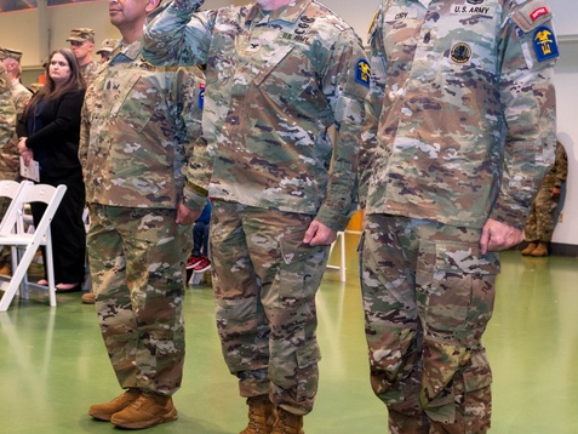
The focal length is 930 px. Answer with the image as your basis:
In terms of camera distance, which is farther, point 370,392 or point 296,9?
point 370,392

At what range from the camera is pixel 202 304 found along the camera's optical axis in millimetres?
6434

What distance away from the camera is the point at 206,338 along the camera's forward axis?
5.30 meters

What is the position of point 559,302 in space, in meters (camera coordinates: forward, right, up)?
(7.33, 2.12, -0.67)

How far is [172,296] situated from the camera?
140 inches

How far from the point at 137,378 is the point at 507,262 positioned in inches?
302

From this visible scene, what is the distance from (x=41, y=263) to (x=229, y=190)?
15.9ft

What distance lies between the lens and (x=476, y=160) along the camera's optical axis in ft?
8.18

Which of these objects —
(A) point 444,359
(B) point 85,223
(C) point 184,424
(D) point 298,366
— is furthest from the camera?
(B) point 85,223

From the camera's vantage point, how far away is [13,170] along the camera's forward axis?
26.2ft

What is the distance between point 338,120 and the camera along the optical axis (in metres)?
2.94

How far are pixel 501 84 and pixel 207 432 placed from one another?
1819 mm

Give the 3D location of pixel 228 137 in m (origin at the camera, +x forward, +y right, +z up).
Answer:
(3.11, -0.20, 0.26)

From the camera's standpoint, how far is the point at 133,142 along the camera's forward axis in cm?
353

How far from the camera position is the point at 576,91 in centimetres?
1122

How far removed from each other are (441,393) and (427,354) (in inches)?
4.2

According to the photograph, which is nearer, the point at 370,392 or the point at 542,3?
the point at 542,3

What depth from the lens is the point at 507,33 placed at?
2.46 meters

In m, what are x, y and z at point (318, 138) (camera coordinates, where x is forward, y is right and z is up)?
(3.09, 0.10, 0.26)

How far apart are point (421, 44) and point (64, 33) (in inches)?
608

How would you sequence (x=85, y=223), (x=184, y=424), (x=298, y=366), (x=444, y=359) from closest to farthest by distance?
1. (x=444, y=359)
2. (x=298, y=366)
3. (x=184, y=424)
4. (x=85, y=223)

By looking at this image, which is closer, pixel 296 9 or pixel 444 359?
pixel 444 359

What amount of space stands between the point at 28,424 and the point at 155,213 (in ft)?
3.08
